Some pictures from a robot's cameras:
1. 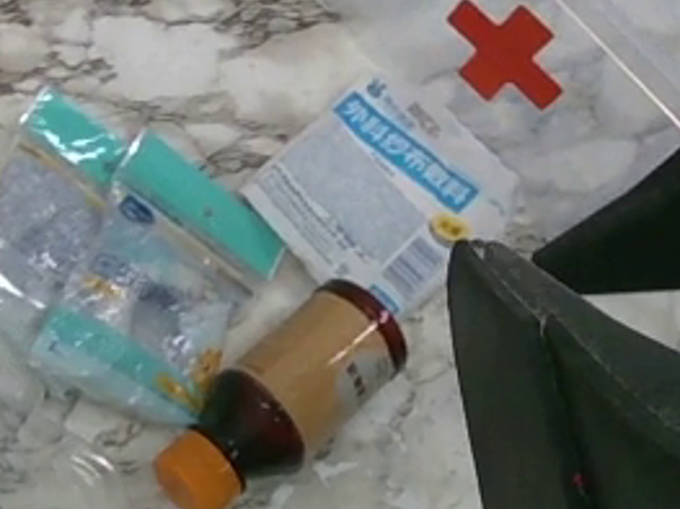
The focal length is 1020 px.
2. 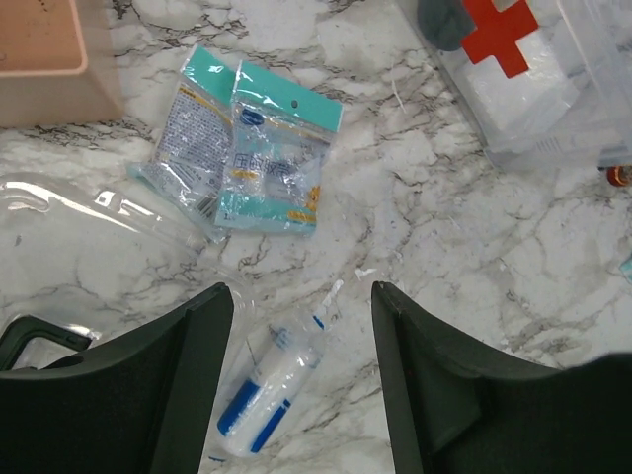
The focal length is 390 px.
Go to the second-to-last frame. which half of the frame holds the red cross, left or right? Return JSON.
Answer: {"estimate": "right"}
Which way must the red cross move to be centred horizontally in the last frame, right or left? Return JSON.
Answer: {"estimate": "left"}
